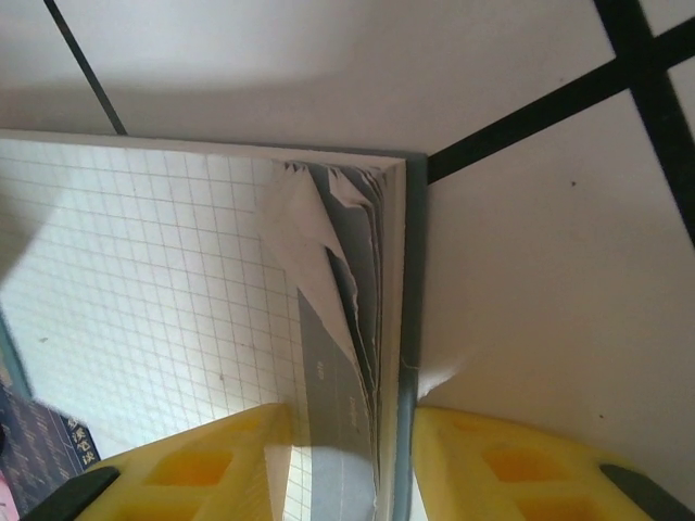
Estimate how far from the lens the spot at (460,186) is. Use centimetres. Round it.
7 centimetres
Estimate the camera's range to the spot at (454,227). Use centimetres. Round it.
7 centimetres
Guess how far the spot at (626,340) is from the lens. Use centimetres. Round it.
6 centimetres
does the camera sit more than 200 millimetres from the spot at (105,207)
No
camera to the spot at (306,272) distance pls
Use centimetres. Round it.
7 centimetres
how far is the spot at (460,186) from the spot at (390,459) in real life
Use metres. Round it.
0.05 metres
